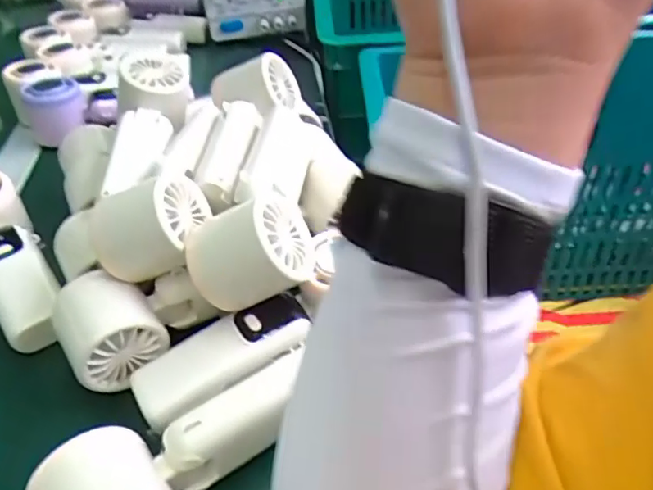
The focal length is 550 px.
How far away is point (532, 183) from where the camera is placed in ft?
0.48

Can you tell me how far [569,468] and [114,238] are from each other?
0.876 feet

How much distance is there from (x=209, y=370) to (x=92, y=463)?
7.8cm

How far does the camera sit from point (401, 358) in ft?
0.48

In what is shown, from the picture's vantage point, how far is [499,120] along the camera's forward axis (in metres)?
0.14

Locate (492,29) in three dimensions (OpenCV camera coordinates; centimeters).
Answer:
(3.8, -5.0, 12.8)

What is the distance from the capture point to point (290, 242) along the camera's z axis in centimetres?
31.0

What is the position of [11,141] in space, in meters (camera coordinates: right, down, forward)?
(-0.342, -0.112, 0.602)

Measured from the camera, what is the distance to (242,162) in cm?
38.0

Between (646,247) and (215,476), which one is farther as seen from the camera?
(646,247)

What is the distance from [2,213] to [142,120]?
4.96 inches

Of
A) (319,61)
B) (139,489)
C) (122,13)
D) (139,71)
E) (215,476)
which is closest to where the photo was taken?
(139,489)

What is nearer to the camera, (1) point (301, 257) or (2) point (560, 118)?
(2) point (560, 118)

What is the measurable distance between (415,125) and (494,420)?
0.278 feet

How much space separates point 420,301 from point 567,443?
0.06m

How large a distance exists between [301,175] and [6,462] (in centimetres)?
27.1

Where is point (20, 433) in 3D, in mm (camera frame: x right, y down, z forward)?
(-198, 122, 359)

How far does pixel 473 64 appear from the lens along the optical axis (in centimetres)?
13.6

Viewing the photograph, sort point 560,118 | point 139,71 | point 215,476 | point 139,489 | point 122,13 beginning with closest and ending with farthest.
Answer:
1. point 560,118
2. point 139,489
3. point 215,476
4. point 139,71
5. point 122,13

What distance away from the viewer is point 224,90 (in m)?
0.43

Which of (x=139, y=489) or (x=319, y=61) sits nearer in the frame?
(x=139, y=489)

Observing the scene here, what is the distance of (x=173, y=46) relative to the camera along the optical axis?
2.371ft

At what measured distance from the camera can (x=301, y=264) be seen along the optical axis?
31.5 cm
